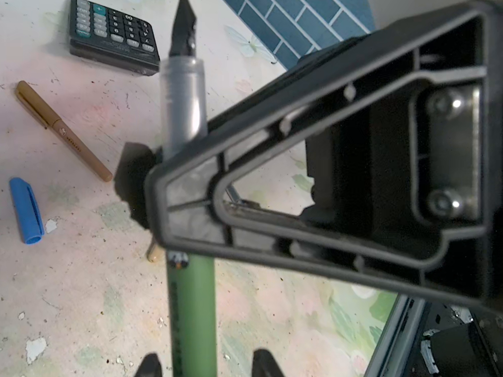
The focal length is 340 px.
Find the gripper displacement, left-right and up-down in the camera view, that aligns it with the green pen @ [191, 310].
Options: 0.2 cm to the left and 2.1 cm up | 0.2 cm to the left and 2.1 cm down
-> 0.2 cm to the left and 2.1 cm up
